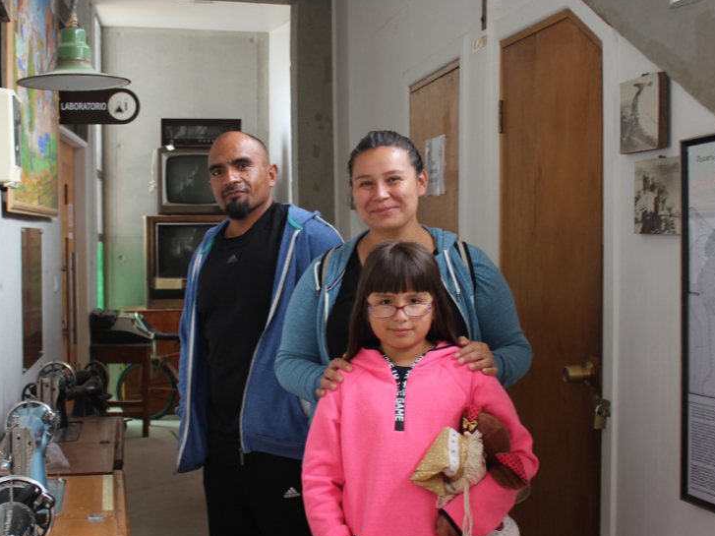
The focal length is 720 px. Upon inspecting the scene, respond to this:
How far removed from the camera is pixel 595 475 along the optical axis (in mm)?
2013

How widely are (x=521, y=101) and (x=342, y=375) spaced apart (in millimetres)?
1327

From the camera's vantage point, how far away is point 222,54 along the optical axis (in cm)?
710

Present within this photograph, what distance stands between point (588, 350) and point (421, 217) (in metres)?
1.55

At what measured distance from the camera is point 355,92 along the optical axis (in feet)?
14.9

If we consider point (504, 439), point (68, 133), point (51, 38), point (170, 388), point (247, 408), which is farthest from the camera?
point (170, 388)

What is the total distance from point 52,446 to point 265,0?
3392 millimetres

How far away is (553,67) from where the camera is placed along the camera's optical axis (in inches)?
87.0

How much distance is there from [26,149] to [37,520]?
7.52ft

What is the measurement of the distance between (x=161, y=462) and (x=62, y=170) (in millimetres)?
2154

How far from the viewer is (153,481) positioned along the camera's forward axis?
188 inches

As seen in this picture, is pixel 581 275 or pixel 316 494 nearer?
pixel 316 494

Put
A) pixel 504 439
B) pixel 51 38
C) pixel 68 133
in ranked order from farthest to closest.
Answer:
1. pixel 68 133
2. pixel 51 38
3. pixel 504 439

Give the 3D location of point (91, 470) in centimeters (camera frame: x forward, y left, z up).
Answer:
(249, 91, -69)

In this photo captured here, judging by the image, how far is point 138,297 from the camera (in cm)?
698

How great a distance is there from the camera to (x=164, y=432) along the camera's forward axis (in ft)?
19.8

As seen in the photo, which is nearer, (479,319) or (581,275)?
(479,319)

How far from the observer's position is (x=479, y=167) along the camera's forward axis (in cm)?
271

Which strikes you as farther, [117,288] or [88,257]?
[117,288]

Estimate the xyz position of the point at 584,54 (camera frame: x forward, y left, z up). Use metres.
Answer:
(2.03, -0.64, 0.60)

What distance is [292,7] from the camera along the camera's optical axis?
197 inches

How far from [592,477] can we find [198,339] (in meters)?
1.24

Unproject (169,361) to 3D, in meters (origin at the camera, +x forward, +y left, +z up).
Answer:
(6.31, 1.63, -0.81)
